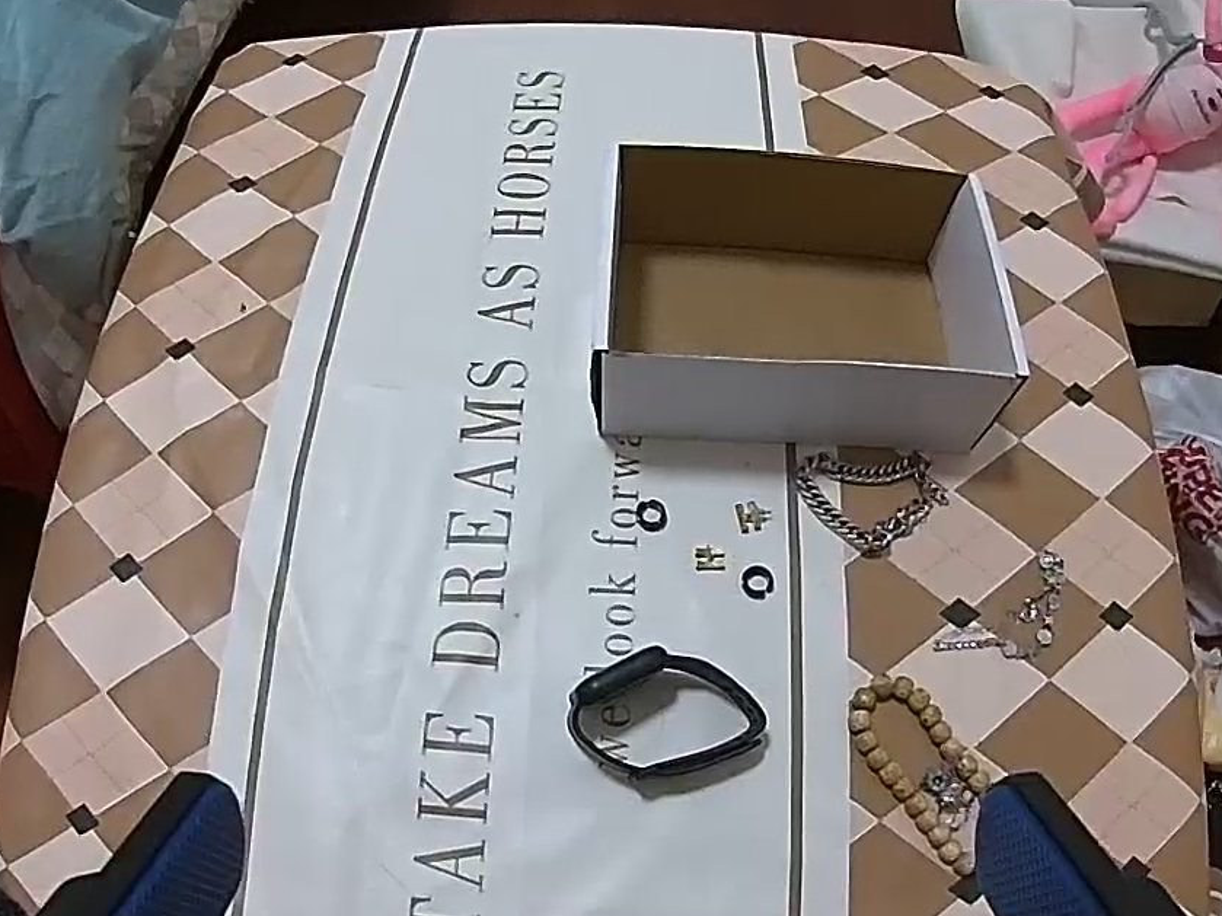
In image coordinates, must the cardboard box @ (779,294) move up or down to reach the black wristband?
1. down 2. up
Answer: 1
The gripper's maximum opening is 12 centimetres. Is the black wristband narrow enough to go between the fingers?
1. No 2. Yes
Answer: 2
